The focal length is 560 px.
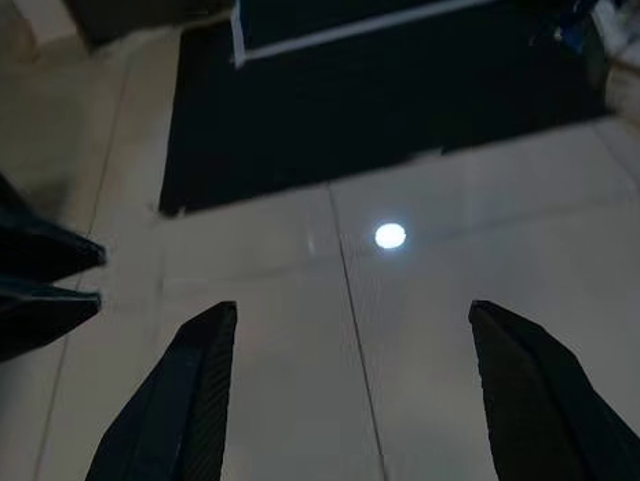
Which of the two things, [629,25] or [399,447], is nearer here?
[399,447]

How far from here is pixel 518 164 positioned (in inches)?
41.69

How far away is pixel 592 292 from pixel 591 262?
0.184 ft

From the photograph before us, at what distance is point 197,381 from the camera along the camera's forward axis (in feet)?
0.256

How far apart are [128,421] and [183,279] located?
39.84 inches

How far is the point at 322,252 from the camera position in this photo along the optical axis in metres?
1.023

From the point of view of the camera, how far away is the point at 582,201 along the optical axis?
972 mm

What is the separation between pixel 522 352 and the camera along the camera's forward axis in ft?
0.289

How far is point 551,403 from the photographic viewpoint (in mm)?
78

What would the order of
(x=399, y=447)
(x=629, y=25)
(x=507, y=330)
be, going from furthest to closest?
(x=629, y=25)
(x=399, y=447)
(x=507, y=330)

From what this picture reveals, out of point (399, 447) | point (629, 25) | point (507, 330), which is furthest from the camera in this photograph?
point (629, 25)

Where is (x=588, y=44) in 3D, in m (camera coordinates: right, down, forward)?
(0.563, -0.410, 1.206)

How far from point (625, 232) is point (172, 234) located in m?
0.825

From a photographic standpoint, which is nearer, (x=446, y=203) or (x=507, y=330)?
(x=507, y=330)

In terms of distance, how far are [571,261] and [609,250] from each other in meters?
0.061

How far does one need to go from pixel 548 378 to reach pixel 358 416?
77.0cm

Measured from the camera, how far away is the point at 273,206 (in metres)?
1.132

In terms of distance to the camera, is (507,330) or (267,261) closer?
(507,330)

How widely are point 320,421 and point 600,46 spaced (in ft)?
2.999

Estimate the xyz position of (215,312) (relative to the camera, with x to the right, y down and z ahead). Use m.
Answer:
(-0.019, 0.013, 0.101)

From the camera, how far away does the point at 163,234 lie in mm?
1150

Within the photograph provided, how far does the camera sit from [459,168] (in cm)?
108.5

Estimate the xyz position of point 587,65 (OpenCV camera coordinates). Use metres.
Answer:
(0.554, -0.363, 1.193)
